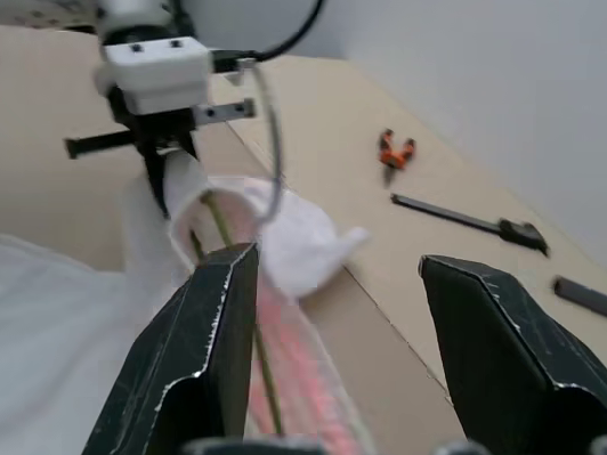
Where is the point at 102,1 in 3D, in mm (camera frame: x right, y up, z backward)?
(-114, 128, -256)

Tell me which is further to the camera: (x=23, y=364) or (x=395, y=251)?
(x=395, y=251)

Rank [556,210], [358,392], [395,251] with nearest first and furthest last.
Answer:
[358,392], [395,251], [556,210]

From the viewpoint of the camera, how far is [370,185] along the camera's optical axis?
583mm

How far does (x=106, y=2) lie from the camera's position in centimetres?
25.5

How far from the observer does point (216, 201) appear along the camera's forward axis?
27.4 cm

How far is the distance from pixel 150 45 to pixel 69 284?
18.8 cm

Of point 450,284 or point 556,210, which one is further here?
point 556,210

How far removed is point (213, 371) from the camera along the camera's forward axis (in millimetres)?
60

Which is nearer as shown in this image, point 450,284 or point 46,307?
point 450,284

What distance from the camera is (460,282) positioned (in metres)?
0.082

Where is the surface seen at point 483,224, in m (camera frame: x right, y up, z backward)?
(0.234, 0.005, -0.585)

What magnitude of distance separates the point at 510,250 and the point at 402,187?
16.0 cm

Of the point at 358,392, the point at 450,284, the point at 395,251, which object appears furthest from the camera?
the point at 395,251

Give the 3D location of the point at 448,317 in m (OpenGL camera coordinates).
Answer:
(0.028, -0.018, -0.088)

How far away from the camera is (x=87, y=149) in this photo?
0.287 metres

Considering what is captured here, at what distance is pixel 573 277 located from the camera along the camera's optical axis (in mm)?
573

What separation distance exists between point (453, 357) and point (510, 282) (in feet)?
0.065

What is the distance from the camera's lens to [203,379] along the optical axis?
0.059 m

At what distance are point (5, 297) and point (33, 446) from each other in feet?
0.356

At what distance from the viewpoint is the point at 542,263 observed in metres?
0.573

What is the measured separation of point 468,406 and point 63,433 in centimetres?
25.5

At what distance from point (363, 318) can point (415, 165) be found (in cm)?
34.6
